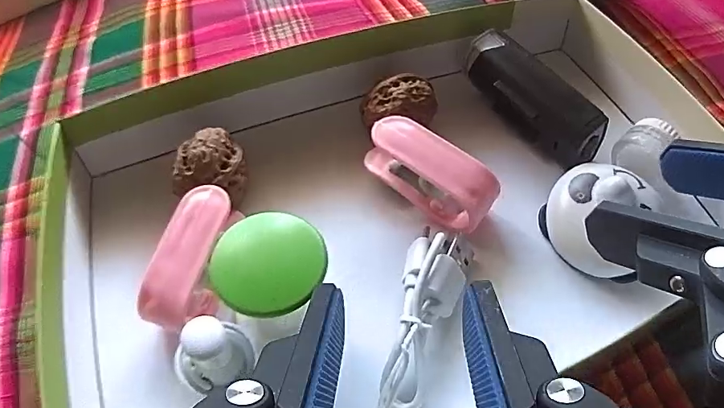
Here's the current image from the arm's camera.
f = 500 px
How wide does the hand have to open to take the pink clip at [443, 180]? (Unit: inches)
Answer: approx. 1.0 inches
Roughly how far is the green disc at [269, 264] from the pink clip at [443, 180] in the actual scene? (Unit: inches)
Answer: approx. 2.4 inches
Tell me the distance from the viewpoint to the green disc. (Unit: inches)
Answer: approx. 5.0 inches
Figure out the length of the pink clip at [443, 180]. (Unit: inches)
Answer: approx. 1.9 inches
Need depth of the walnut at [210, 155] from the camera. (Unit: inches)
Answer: approx. 6.3 inches
